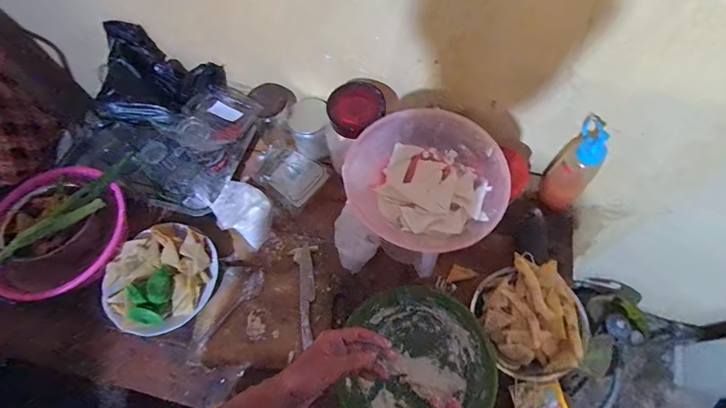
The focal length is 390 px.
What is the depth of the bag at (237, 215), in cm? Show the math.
Edges: (209, 204), (265, 240)
True span ≈ 12.5 cm
Span in pixels = √((265 − 209)² + (240 − 204)²) = 67 px
Depth = focal length × true span / span in pixels = 390 × 12.5 / 67 = 72.8 cm
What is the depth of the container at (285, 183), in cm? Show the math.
Edges: (256, 153), (309, 199)
True span ≈ 14.3 cm
Span in pixels = √((309 − 256)² + (199 − 153)²) = 70 px
Depth = focal length × true span / span in pixels = 390 × 14.3 / 70 = 79.7 cm
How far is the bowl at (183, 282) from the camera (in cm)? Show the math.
Edges: (102, 279), (217, 279)
True span ≈ 20.3 cm
Span in pixels = 217 − 102 = 115 px
Depth = focal length × true span / span in pixels = 390 × 20.3 / 115 = 68.8 cm
